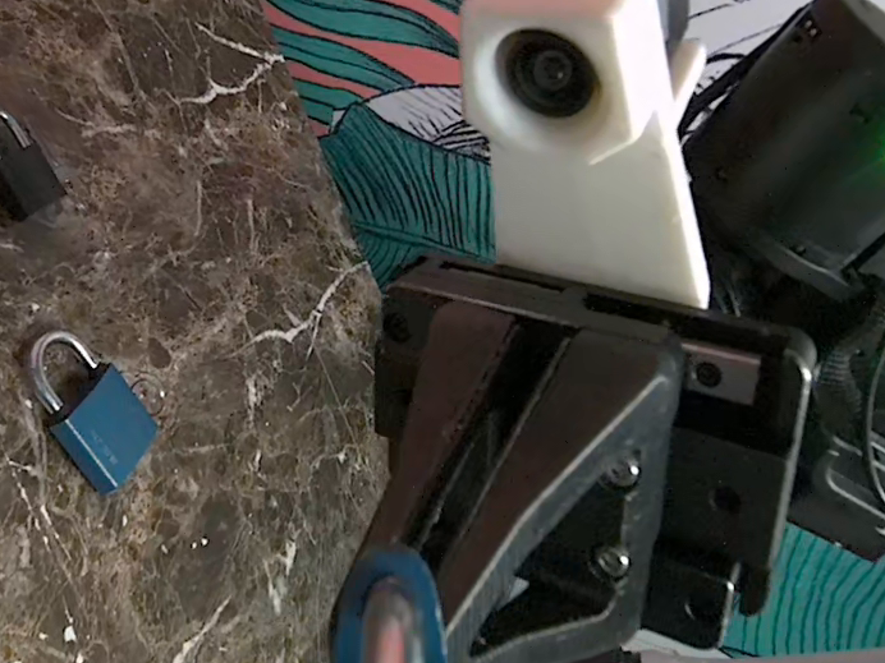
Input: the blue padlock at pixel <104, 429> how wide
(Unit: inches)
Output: 1.7 inches.
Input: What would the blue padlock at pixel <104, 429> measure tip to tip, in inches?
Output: 2.8 inches.
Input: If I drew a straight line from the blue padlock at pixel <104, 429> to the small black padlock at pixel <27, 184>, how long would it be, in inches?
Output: 4.5 inches.
